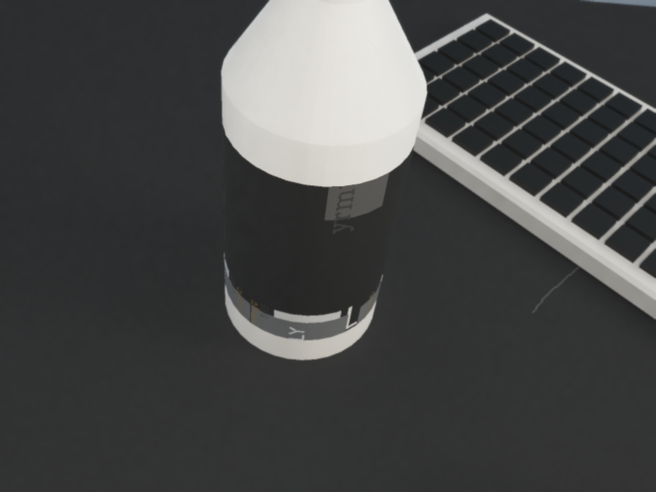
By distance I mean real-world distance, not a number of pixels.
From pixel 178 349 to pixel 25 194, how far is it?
11.9cm

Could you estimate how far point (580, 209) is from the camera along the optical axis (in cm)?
36.8

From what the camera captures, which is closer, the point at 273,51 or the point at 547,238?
the point at 273,51

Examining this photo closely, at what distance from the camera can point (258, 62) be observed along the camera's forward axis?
8.74 inches

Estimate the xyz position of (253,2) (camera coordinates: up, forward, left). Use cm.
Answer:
(16.2, 48.8, 4.9)

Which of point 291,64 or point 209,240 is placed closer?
point 291,64

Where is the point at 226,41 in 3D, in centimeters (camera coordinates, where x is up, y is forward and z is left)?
(12.7, 45.6, 6.3)

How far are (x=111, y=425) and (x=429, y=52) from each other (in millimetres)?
286

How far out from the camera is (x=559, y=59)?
0.45 metres

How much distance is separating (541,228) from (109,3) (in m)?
0.30

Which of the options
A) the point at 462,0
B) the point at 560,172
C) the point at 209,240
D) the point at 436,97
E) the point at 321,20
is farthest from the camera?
the point at 462,0

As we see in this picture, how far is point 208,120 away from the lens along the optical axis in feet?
1.33

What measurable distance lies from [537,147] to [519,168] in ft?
0.06

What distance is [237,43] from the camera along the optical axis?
0.779ft

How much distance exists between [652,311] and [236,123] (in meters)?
0.22

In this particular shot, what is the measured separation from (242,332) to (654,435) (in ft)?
0.58

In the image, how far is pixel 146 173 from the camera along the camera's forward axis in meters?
0.38

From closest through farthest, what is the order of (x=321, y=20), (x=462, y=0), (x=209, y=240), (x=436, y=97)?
(x=321, y=20)
(x=209, y=240)
(x=436, y=97)
(x=462, y=0)

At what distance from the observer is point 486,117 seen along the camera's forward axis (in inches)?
15.92

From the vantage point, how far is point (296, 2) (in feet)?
0.70

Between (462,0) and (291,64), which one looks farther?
(462,0)

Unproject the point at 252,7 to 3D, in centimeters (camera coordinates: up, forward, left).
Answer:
(15.7, 48.4, 4.9)

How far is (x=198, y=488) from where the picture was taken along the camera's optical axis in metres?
0.27
